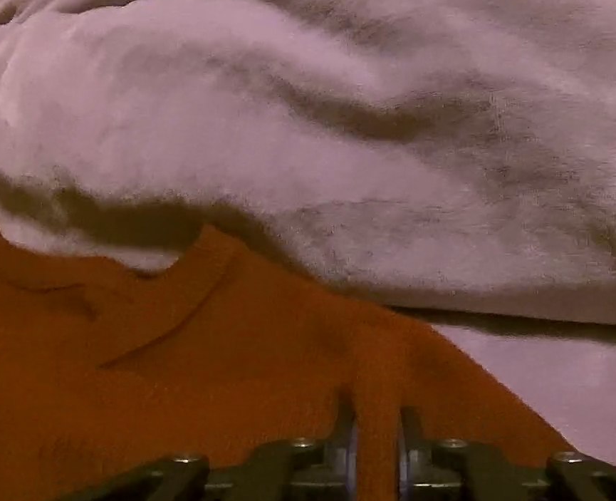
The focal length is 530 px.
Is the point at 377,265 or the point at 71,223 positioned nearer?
the point at 377,265

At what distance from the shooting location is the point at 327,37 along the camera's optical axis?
10.33 inches

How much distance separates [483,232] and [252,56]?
0.15 metres

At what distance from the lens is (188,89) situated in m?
0.27

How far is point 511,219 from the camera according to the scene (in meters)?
0.21

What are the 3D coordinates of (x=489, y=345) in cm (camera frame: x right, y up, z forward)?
(7.7, -4.1, 21.6)

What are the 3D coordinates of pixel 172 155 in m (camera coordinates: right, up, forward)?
(-0.067, 0.046, 0.253)

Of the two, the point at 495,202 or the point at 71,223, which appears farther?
the point at 71,223

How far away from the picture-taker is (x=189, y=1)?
0.32 metres

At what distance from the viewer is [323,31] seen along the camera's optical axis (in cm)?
26.5

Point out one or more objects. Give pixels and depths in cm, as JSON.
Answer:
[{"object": "lilac blanket", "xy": [368, 97], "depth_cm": 23.4}]

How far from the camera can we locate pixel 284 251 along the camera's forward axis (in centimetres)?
23.5

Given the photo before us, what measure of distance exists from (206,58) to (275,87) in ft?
0.16

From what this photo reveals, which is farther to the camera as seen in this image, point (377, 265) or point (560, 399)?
point (377, 265)

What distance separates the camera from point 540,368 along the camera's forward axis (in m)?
0.20

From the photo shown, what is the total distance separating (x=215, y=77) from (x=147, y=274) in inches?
4.19

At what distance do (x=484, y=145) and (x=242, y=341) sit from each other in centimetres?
12.8

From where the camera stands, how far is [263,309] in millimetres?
219
